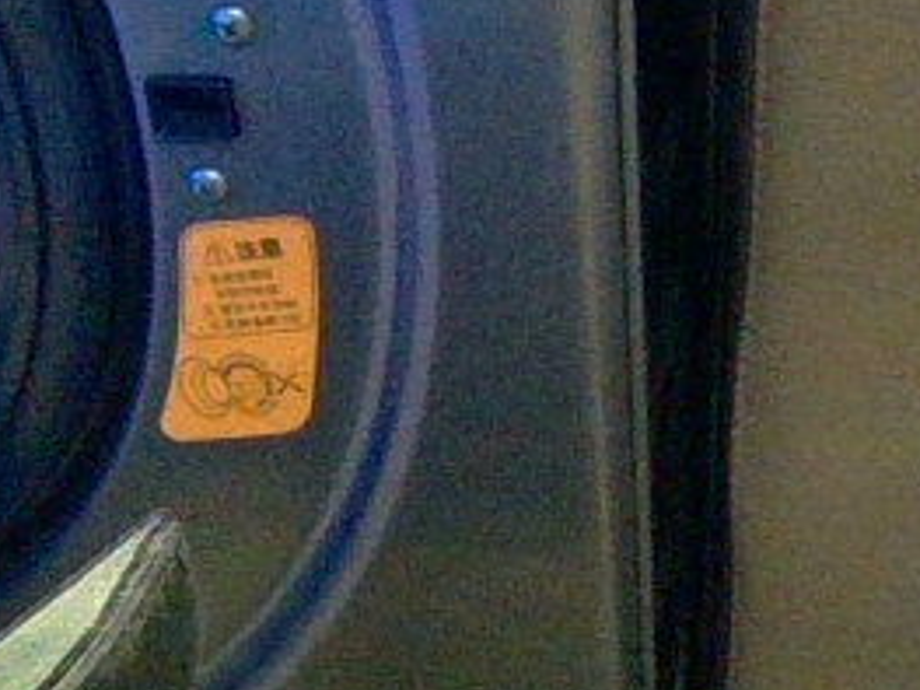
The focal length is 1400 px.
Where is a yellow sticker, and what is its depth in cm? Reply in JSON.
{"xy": [246, 362], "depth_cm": 32.3}
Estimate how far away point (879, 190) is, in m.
0.312
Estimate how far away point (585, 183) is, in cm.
29.2
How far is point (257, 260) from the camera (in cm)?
30.9
